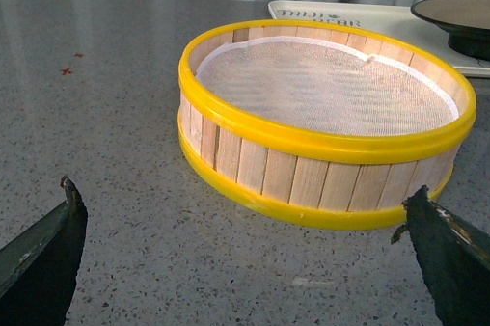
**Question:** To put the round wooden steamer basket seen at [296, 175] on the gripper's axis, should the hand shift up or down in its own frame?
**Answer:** down

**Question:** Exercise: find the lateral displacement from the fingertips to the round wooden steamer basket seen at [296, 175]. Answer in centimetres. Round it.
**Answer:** right: 4

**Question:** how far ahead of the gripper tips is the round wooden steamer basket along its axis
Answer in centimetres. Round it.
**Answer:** 10

